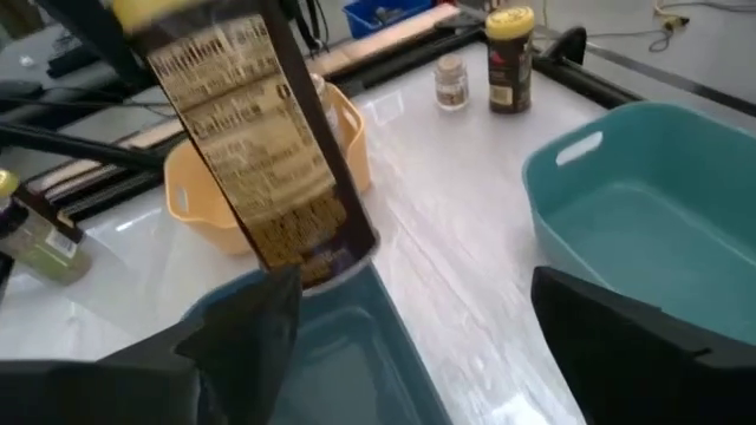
<question>gripper pushed 10 centimetres where it points... still short of the orange bin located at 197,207?</question>
<answer>Yes</answer>
<question>For the yellow-lidded spice jar located at 510,23, what's the left/right correction for the gripper? A rough figure will do. Write numbers in words.</question>
<answer>Twelve centimetres to the right</answer>
<question>Going by the picture from the wrist, should the gripper shift up or shift down to point at the yellow-lidded spice jar located at 510,23?</question>
<answer>Up</answer>
<question>Would a 43 centimetres advance of the TCP along its approach vector fall short of the yellow-lidded spice jar located at 510,23?</question>
<answer>No</answer>
<question>Which way is the orange bin from the gripper, left or right?</question>
<answer>Left</answer>
